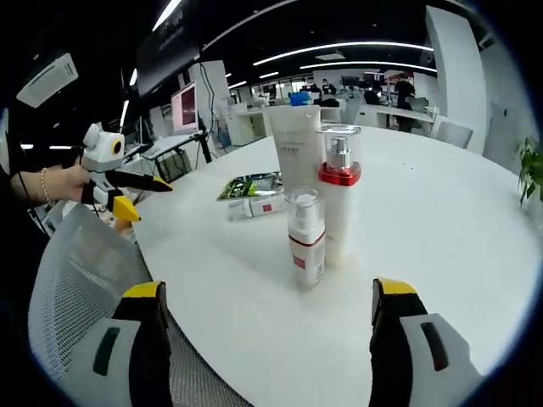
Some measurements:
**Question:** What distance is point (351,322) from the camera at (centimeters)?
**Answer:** Estimated at 14.6 centimeters.

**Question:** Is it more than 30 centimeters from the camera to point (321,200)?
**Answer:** Nope

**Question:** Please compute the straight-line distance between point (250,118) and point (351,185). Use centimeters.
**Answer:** It's about 403.7 centimeters.

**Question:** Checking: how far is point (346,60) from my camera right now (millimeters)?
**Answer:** Close to 3896 millimeters.

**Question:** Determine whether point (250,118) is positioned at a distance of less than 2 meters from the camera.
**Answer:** Nope

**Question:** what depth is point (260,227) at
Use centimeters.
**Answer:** 31.4 centimeters or so.

